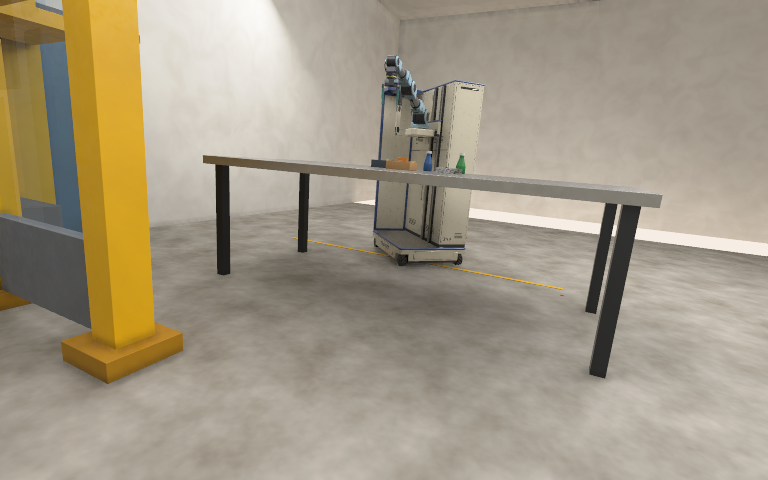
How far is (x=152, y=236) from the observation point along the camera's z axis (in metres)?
3.48

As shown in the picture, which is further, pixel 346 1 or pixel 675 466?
pixel 346 1

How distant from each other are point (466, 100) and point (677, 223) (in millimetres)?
5535

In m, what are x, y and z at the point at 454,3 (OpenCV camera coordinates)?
(1.277, -4.285, 6.915)

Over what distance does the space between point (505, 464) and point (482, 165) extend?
278.04 inches

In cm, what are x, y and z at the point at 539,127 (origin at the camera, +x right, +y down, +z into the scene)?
(288.0, -208.4, 706.9)

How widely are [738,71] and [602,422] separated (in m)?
7.12

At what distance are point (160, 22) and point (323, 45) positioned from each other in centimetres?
267.2

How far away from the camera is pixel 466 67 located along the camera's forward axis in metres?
7.48

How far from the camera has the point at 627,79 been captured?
6.37 meters

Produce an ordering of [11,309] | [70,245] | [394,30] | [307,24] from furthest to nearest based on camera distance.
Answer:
[394,30], [307,24], [11,309], [70,245]

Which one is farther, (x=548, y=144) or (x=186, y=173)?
(x=548, y=144)

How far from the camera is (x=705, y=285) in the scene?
3.19m

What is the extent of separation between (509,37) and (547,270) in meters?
5.58

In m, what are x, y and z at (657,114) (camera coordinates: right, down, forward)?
(4.488, -2.060, 6.263)

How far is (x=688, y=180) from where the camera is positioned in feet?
20.39

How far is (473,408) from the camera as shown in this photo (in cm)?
134.0

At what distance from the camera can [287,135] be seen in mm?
5438

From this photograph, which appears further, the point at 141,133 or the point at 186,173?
the point at 186,173

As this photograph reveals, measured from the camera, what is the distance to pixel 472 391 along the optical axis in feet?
4.73

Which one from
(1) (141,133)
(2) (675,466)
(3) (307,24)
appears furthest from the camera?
(3) (307,24)

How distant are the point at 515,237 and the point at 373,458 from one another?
4.14 meters

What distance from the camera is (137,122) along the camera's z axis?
1.35 meters
